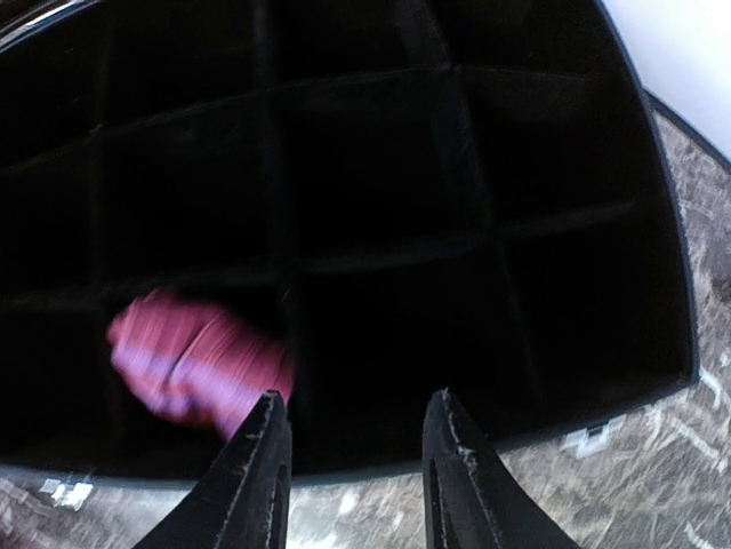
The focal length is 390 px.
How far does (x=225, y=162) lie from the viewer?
0.175m

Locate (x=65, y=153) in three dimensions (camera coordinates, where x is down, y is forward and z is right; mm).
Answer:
(-61, 153, -145)

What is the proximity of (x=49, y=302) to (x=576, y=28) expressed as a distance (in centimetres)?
30.5

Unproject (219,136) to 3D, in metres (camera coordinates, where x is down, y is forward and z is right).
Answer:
(-0.065, 0.168, -0.063)

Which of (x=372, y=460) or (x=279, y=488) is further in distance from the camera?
(x=372, y=460)

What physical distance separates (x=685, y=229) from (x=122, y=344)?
344mm

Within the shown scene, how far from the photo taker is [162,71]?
0.614 ft

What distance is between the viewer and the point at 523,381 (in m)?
0.149

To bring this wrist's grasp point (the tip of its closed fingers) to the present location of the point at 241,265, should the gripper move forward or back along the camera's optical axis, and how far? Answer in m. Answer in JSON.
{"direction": "forward", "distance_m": 0.071}

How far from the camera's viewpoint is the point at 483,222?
0.499 ft

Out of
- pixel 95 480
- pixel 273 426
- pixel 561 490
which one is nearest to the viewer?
pixel 273 426

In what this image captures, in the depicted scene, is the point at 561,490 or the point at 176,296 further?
the point at 561,490

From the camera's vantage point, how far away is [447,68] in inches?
6.07

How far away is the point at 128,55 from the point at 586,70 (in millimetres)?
249

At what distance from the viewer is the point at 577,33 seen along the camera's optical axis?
6.32 inches

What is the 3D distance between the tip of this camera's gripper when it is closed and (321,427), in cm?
7.5

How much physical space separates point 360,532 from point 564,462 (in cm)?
12.9

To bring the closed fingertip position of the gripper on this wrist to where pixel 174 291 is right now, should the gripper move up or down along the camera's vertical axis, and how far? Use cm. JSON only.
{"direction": "up", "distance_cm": 2.4}

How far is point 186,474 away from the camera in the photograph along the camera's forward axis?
5.13 inches

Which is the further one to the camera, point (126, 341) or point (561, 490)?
point (561, 490)

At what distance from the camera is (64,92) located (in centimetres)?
18.4

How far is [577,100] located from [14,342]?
0.333 meters

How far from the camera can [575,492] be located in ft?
0.636

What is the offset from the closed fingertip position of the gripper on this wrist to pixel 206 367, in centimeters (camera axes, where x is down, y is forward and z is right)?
(0.8, 6.8, -6.1)

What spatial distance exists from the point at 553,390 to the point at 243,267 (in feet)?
0.469

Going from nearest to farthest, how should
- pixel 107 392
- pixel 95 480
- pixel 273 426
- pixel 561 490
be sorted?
pixel 273 426 → pixel 95 480 → pixel 107 392 → pixel 561 490

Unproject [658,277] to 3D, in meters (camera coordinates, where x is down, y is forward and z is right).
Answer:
(0.001, 0.142, 0.139)
